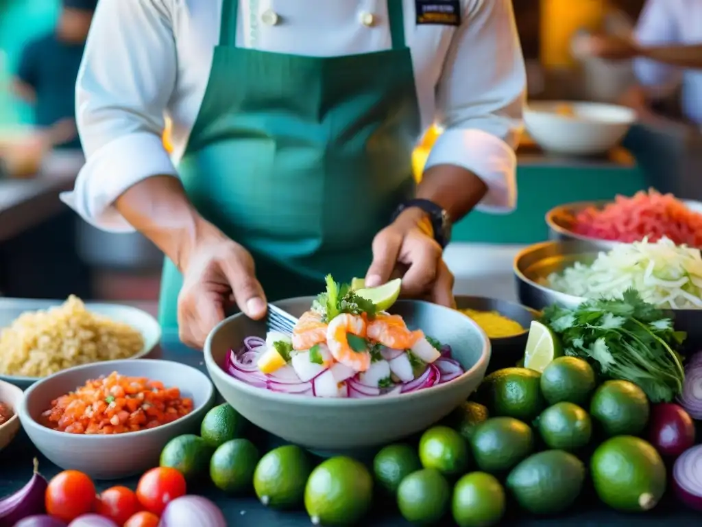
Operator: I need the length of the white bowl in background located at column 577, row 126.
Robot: 0.193 metres.
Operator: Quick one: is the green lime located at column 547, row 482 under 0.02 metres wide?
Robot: No.
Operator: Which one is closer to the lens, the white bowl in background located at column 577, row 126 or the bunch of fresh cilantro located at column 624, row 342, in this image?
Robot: The bunch of fresh cilantro.
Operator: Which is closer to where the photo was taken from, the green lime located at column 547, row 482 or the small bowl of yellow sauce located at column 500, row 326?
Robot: The green lime.
